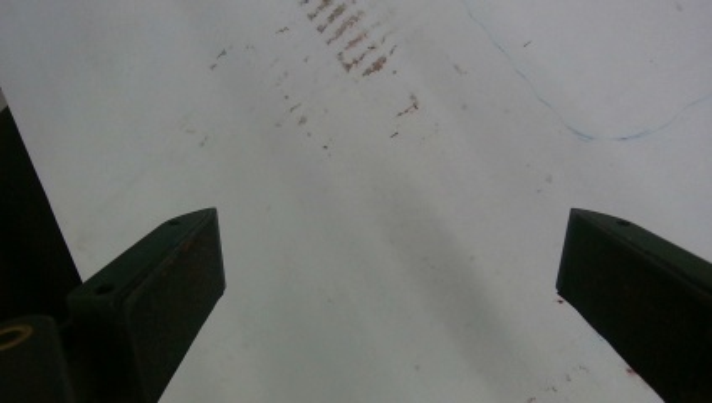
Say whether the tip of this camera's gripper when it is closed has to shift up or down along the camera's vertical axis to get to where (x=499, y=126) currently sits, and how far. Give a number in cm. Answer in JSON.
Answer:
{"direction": "up", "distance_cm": 4.6}

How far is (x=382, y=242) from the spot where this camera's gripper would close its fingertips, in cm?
9.0

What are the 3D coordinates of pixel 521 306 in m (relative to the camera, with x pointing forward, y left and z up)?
(0.181, -0.083, -0.053)

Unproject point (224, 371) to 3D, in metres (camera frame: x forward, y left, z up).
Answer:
(0.211, 0.076, -0.099)

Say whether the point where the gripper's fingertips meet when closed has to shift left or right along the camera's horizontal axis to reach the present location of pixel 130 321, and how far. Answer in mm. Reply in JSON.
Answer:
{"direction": "left", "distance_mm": 45}

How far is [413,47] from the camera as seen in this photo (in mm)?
212

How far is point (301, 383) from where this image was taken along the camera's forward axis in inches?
7.89

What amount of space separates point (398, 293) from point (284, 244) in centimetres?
7.1

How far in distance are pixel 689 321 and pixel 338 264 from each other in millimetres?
158

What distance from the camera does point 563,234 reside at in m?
0.18

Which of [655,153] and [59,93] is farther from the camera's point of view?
[59,93]

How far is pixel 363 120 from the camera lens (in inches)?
8.38

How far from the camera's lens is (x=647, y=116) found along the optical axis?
18.1 centimetres

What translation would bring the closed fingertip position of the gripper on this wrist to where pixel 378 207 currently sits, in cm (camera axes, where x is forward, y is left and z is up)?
(9.2, -0.4, 0.3)

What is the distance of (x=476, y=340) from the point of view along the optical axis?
184 millimetres

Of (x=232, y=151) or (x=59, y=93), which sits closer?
(x=232, y=151)

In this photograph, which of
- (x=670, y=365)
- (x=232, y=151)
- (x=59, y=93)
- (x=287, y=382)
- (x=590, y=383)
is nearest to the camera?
(x=670, y=365)

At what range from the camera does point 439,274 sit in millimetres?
192

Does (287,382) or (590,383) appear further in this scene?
(287,382)

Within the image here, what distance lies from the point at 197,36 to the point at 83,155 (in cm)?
11.6

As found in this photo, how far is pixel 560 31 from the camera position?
7.72 inches

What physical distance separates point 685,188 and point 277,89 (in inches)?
8.77

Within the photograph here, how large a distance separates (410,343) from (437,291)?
0.03 meters

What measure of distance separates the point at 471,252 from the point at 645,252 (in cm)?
12.0

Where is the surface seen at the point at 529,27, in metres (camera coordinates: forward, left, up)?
(0.200, -0.096, 0.096)

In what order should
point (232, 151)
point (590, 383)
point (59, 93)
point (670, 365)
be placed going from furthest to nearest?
point (59, 93), point (232, 151), point (590, 383), point (670, 365)

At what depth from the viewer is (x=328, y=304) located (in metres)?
0.20
